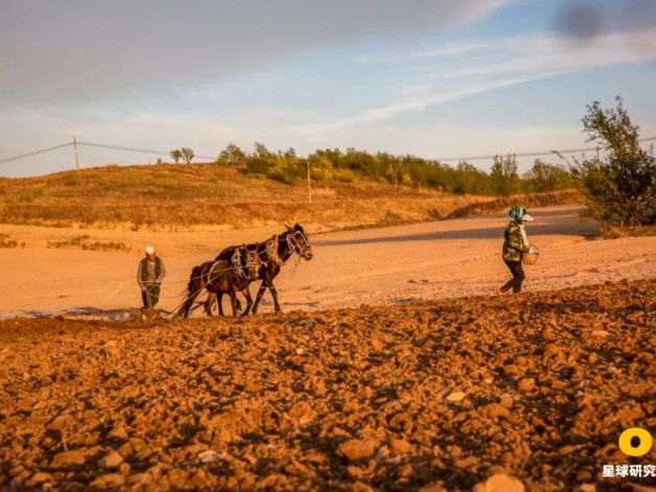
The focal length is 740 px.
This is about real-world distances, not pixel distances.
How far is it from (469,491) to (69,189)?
58234 millimetres

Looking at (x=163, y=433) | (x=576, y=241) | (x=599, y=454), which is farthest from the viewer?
(x=576, y=241)

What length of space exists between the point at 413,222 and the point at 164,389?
160ft

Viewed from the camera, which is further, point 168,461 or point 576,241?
point 576,241

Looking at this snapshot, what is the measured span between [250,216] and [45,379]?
43013mm

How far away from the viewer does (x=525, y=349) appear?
887 centimetres

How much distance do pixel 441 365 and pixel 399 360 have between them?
624mm

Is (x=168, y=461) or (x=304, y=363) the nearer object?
(x=168, y=461)

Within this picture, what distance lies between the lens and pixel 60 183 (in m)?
63.9

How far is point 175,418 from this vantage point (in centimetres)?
726

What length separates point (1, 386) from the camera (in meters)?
9.41

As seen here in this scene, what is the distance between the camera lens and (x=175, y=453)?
20.6 ft

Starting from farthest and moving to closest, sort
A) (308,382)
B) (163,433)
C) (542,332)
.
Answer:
(542,332) → (308,382) → (163,433)

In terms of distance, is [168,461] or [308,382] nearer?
[168,461]

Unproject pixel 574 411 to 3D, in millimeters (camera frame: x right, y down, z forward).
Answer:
(2198, 1478, 6627)

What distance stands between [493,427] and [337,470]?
4.87 ft

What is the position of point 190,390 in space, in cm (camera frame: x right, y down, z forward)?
(-155, 163, 825)

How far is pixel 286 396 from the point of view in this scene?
25.4ft

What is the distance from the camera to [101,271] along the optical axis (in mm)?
30942

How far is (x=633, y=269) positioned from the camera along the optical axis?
18.7 metres

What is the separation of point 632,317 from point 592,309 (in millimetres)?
962

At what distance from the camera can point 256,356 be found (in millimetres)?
9846

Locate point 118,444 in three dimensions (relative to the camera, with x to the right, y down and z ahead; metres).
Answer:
(-1.93, 1.83, 6.74)
